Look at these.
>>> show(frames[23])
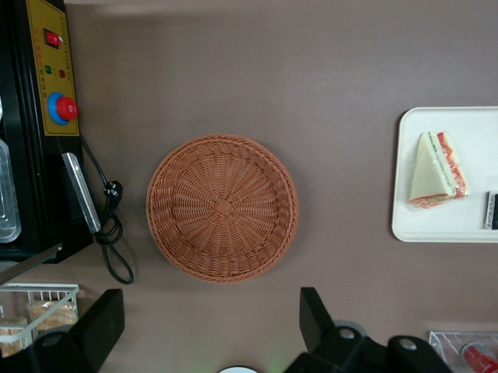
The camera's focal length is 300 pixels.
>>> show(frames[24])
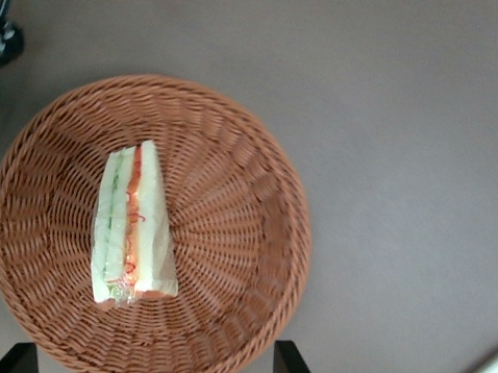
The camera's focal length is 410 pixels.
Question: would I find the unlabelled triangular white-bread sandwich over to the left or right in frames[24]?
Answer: Left.

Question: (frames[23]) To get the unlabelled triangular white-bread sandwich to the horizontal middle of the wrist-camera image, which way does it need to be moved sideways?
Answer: Left.

